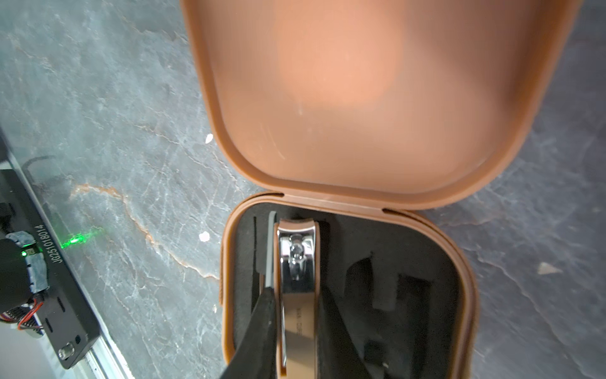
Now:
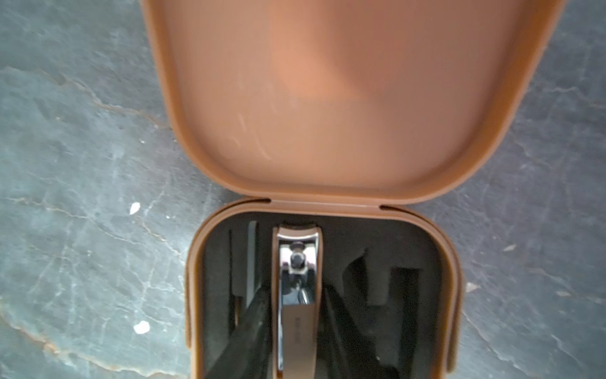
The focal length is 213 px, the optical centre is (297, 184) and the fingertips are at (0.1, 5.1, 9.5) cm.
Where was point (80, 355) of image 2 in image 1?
[165, 248]
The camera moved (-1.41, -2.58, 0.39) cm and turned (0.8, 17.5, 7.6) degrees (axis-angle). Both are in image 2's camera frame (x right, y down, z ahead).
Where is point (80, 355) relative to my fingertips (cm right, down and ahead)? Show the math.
Same point in image 1: (165, 248)
Lens distortion: small, but non-square pixels can throw off triangulation
Estimated depth ≈ 11.5 cm
Right of the camera ≈ -11.8 cm
Down from the camera ≈ 8.6 cm
From the fingertips = (right, down, depth) − fingertips = (-11.8, 8.6, 11.5) − (0.1, 5.1, 9.5) = (-11.9, 3.5, 2.0) cm
Is that point where the fingertips would close? no
